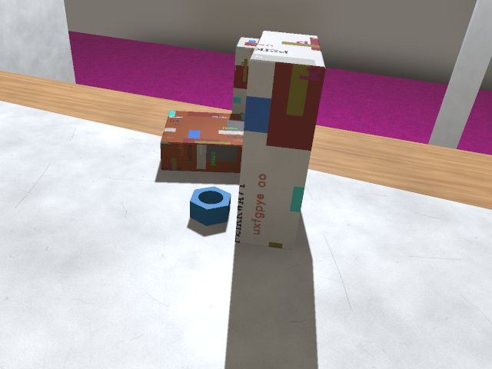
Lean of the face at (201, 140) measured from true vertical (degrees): 88 deg
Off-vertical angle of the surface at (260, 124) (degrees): 0 deg
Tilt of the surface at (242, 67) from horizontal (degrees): 90 deg
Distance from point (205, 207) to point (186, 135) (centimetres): 8.9 centimeters
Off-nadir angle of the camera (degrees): 60 deg
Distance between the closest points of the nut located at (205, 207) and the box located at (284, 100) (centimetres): 0.8 centimeters
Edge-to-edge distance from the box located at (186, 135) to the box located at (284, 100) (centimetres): 0.5 centimeters
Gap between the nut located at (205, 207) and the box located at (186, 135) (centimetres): 4.5 centimeters
